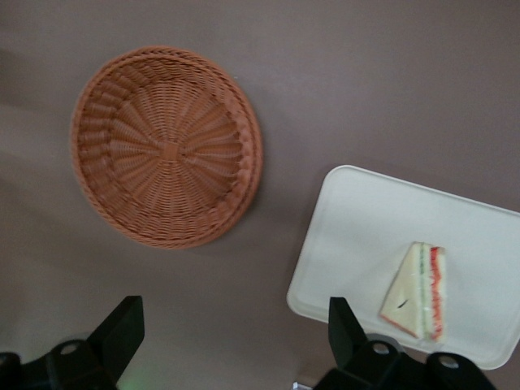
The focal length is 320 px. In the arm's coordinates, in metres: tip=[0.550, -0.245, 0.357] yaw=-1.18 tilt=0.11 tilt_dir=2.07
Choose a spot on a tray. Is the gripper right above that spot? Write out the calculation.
Tray: pixel (370, 214)
Spot straight below the gripper: (278, 192)
Gap right in the picture ≈ 0.147 m
Gap up in the picture ≈ -0.035 m
Picture right, in the arm's axes = (cos(yaw), sin(yaw)) = (cos(-1.18), sin(-1.18)) = (0.381, -0.925)
Picture up, in the arm's axes = (-sin(yaw), cos(yaw)) = (0.925, 0.381)
Move = gap right * picture right + gap up * picture up = 0.147 * (0.381, -0.925) + (-0.035) * (0.925, 0.381) = (0.024, -0.149) m
New position = tip + move = (0.550, -0.245) + (0.024, -0.149) = (0.574, -0.394) m
Length of the move = sqrt(0.024^2 + (-0.149)^2) = 0.151 m
Lined up (within 0.02 m)? 0.151 >= 0.02, so no
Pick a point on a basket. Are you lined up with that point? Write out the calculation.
Basket: pixel (166, 142)
Spot straight below the gripper: (278, 192)
Gap right in the picture ≈ -0.174 m
Gap up in the picture ≈ 0.081 m
Picture right, in the arm's axes = (cos(yaw), sin(yaw)) = (cos(-1.18), sin(-1.18)) = (0.381, -0.925)
Picture up, in the arm's axes = (-sin(yaw), cos(yaw)) = (0.925, 0.381)
Move = gap right * picture right + gap up * picture up = -0.174 * (0.381, -0.925) + 0.081 * (0.925, 0.381) = (0.009, 0.192) m
New position = tip + move = (0.550, -0.245) + (0.009, 0.192) = (0.559, -0.053) m
Length of the move = sqrt(0.009^2 + 0.192^2) = 0.192 m
Lined up (within 0.02 m)? 0.192 >= 0.02, so no
